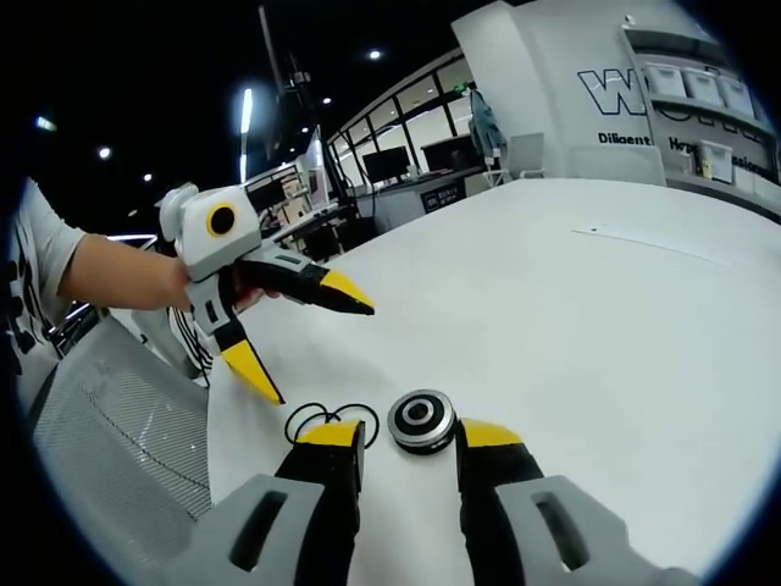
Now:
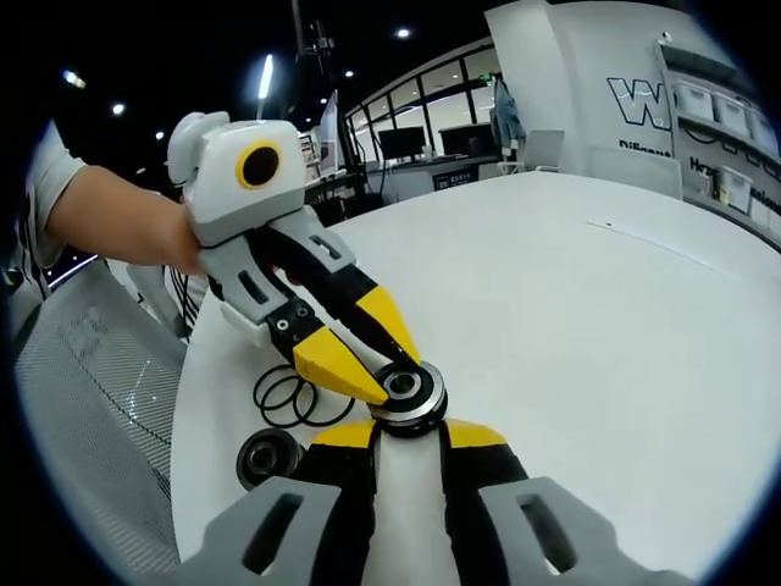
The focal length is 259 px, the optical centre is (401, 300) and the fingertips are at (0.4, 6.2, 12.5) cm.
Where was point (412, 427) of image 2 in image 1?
[428, 446]
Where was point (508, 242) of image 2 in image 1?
[498, 263]
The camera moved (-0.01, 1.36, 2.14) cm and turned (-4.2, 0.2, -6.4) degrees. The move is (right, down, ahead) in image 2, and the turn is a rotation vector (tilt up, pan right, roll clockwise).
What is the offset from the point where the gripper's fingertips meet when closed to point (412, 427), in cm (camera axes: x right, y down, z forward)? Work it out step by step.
Match in image 1: (428, 446)
Lens distortion: too large to triangulate
Depth by eye ≈ 11.5 cm
Right of the camera ≈ 0.5 cm
Down from the camera ≈ 6.1 cm
From the fingertips = (right, down, depth) - fingertips = (0.5, 6.1, 11.5) - (0.4, 6.2, 12.5) = (0.1, -0.1, -1.0) cm
Is that point where the fingertips would close? yes
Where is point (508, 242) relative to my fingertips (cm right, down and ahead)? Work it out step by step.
Match in image 1: (498, 263)
Lens distortion: too large to triangulate
Depth by eye ≈ 30.2 cm
Right of the camera ≈ 13.4 cm
Down from the camera ≈ -7.4 cm
From the fingertips = (right, down, depth) - fingertips = (13.4, -7.4, 30.2) - (0.4, 6.2, 12.5) = (13.0, -13.6, 17.7) cm
Is that point where the fingertips would close? no
